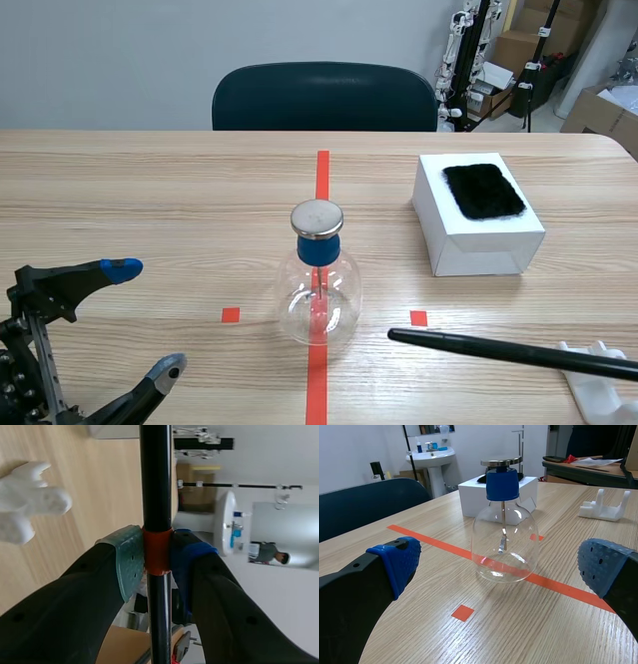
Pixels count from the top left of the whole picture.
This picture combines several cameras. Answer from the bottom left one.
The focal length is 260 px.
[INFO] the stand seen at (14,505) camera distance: 23cm
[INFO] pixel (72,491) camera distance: 33cm
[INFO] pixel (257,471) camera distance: 229cm
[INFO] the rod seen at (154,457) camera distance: 9cm
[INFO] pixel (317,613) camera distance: 222cm
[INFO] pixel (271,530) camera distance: 240cm
